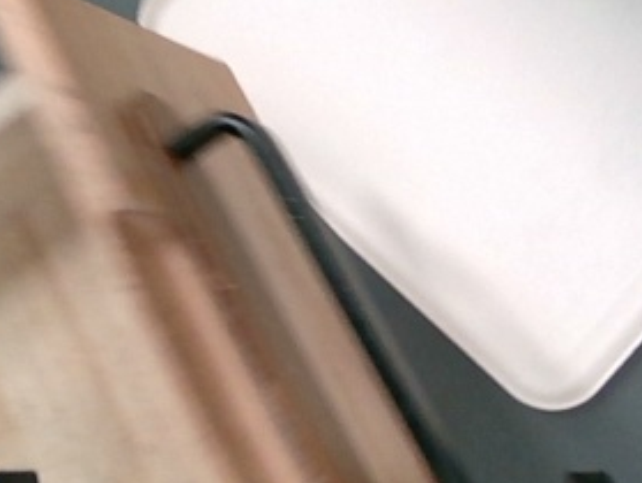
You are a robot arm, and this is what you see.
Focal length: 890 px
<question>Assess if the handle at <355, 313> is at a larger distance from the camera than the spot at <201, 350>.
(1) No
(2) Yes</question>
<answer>2</answer>
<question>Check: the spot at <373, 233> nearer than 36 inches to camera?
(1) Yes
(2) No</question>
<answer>1</answer>
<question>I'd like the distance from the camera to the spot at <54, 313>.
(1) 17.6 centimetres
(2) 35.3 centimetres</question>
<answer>2</answer>
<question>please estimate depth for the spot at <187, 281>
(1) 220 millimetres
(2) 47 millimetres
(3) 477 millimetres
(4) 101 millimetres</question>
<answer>1</answer>
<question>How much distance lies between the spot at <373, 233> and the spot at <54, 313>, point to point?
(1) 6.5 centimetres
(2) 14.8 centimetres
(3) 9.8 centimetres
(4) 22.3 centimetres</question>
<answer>4</answer>
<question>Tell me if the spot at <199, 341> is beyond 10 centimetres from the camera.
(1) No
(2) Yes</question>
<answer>2</answer>
